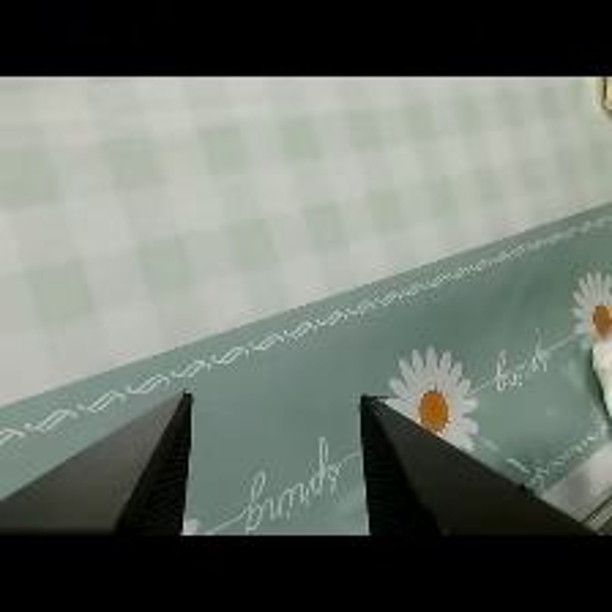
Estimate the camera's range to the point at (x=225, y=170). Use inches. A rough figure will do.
20 in
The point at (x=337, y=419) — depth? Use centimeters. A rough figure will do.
54 cm
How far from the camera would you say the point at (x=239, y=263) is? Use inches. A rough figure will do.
20 in
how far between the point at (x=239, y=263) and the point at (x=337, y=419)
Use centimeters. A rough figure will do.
15 cm
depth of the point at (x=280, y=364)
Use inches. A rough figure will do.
21 in
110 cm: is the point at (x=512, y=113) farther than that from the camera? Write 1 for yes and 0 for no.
0
